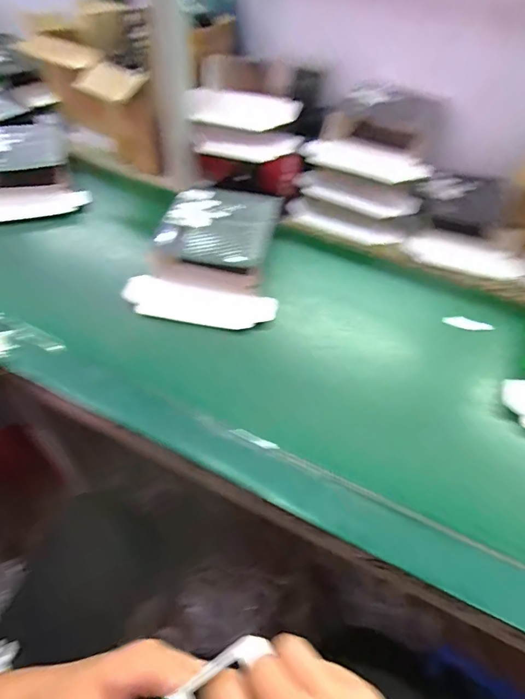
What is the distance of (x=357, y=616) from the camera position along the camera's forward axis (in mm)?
979

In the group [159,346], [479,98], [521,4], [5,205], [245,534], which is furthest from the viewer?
[479,98]

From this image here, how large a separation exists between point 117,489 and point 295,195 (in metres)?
0.734

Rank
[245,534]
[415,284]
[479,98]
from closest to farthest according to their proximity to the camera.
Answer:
[415,284]
[245,534]
[479,98]

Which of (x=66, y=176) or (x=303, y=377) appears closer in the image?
(x=303, y=377)

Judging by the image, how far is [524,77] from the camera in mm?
1445

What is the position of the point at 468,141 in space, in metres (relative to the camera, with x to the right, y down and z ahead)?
(0.785, -0.793, 1.508)

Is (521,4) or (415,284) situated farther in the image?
(521,4)

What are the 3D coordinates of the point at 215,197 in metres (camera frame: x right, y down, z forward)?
(-0.077, -0.251, 0.653)

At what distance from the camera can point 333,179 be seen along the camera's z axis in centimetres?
73.3

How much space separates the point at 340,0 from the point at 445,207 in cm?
70.1

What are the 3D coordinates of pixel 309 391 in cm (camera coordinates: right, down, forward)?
(7.5, 6.6, 63.0)

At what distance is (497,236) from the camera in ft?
2.301

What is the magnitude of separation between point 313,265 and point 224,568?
837 mm

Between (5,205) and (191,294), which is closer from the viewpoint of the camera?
(191,294)

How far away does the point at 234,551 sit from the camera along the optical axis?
103.5 cm

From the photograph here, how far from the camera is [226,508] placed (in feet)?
3.235

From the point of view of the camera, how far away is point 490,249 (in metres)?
0.715

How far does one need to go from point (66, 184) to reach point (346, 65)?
0.875 m

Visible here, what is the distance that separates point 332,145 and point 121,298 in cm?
45.5

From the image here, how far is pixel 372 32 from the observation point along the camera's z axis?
1.122 m

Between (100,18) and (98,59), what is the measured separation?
89 millimetres

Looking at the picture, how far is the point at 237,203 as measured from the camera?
647 mm
